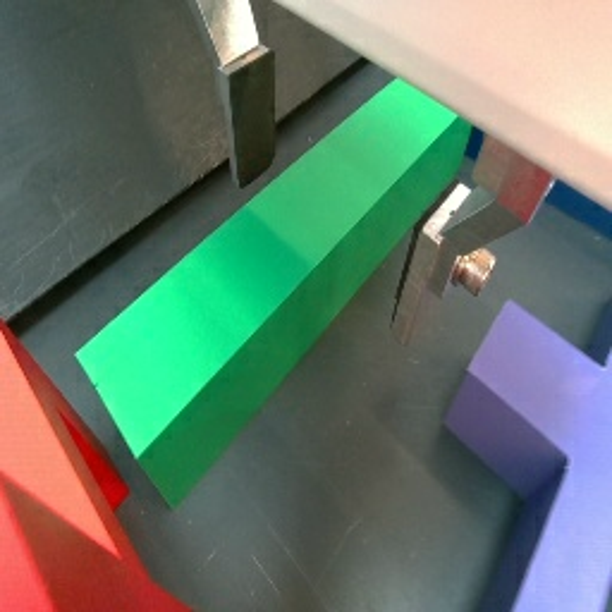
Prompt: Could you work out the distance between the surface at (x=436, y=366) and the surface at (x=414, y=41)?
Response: Roughly 4.4 inches

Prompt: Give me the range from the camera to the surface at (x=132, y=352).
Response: Roughly 4.6 inches

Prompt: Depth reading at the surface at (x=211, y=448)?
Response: Roughly 5.2 inches

